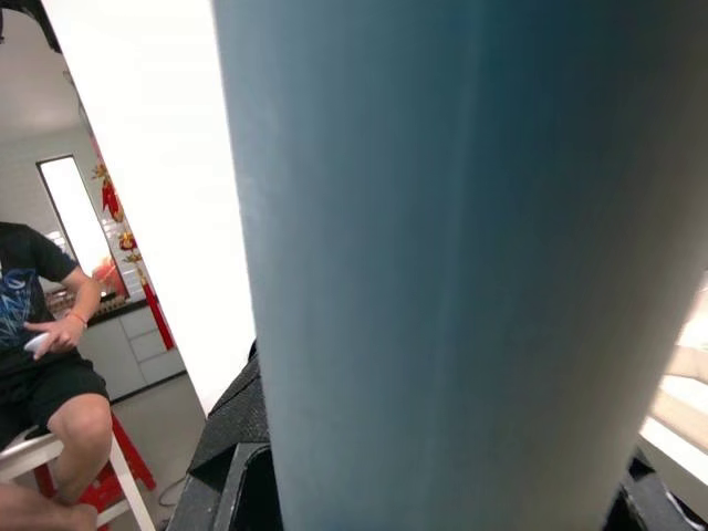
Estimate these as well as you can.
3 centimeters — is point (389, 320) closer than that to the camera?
No
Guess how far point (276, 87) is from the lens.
4.4 centimeters
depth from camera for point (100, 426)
104.0 centimeters
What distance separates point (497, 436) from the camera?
5.3 centimeters
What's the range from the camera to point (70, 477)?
102.3 centimeters
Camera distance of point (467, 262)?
4.4 centimeters
